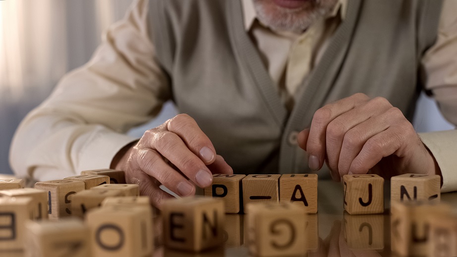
### How wide is the wooden alphabet block at 193,223, so I know how far to open the claw? I need it in cm.
For the wooden alphabet block at 193,223, the width is 3.4 centimeters.

### Find the depth of the wooden alphabet block at 193,223. I need it in cm.
The camera sees the wooden alphabet block at 193,223 at a depth of 40.6 centimeters.

